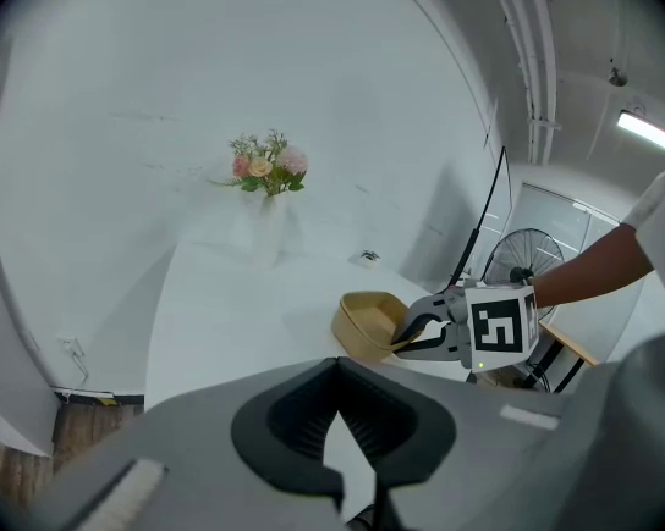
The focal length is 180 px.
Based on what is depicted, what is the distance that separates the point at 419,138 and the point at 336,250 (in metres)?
0.70

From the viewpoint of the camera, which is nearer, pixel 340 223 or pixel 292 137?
pixel 292 137

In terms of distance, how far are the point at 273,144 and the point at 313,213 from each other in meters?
0.30

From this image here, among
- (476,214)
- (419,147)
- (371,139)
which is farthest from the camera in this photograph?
(476,214)

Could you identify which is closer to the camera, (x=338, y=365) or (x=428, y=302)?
(x=338, y=365)

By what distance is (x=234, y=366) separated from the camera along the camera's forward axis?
0.18m

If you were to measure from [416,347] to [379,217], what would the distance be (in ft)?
2.20

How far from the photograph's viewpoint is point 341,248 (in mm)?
763

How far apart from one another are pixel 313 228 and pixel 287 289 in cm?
31.3

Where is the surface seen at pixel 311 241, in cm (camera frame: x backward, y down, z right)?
(-66.4, -8.9, -7.8)

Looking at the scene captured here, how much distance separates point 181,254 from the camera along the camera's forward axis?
0.36 m

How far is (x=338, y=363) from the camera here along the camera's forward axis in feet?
0.33

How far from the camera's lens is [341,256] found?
2.564 ft

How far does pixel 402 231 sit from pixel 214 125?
92.7cm

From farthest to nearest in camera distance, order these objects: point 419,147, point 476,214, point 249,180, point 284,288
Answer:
point 476,214 → point 419,147 → point 284,288 → point 249,180

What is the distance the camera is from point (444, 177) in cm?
100.2

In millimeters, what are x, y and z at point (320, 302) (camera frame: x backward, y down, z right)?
(-398, 80, -26)

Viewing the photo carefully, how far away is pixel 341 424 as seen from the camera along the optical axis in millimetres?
159

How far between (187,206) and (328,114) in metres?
0.50

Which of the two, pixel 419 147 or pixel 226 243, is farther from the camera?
pixel 419 147

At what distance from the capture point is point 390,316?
380 millimetres

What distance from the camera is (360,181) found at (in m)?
0.67

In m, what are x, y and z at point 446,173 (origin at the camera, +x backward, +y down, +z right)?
(-1.005, -0.597, 0.736)
